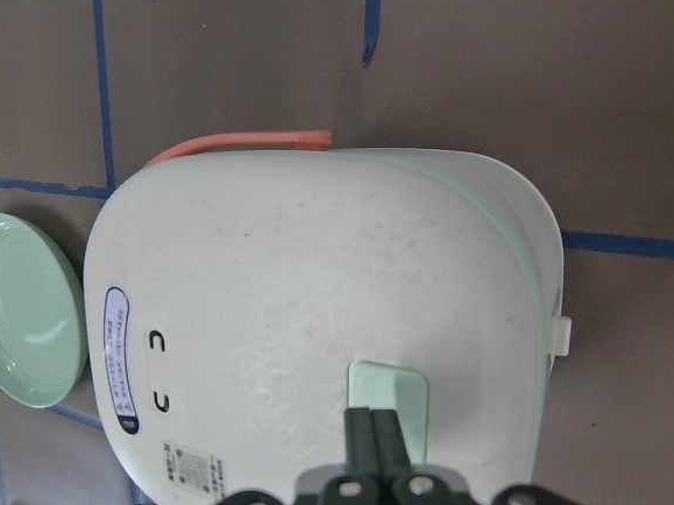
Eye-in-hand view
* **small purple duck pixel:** no small purple duck visible
* **distance the button at (389, 392) to the point at (581, 473) (inches):** 9.1
